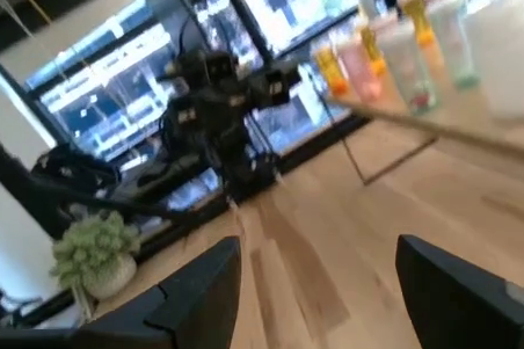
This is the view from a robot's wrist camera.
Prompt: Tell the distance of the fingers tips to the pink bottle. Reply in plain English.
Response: 28.2 centimetres from the fingertips.

